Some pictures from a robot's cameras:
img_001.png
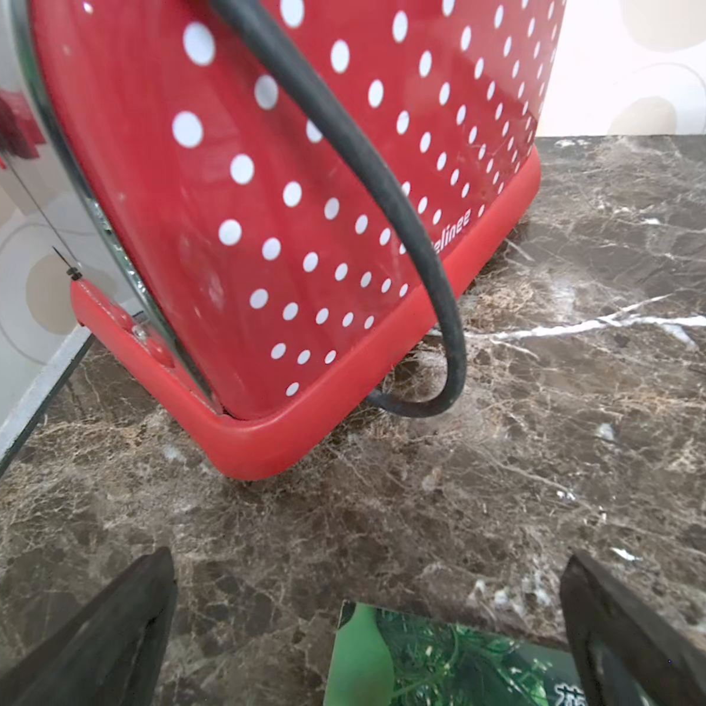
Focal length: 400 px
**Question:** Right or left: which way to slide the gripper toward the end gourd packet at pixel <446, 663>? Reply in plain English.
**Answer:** Hmm, right.

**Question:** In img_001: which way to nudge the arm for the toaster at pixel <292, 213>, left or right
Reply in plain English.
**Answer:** The answer is left.

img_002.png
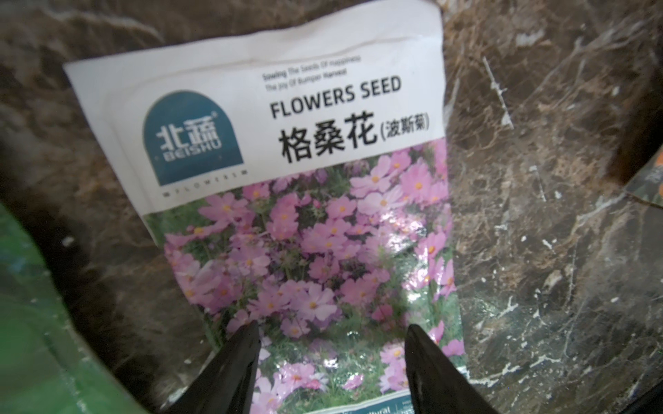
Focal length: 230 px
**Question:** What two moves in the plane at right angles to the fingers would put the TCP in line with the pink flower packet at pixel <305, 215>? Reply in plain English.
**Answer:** Approximately 0.008 metres to the left and 0.048 metres up.

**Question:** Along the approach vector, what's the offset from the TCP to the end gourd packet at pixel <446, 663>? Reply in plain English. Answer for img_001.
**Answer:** Around 0.013 metres to go.

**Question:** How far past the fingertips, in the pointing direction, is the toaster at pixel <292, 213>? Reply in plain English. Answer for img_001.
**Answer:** 0.055 metres from the fingertips.

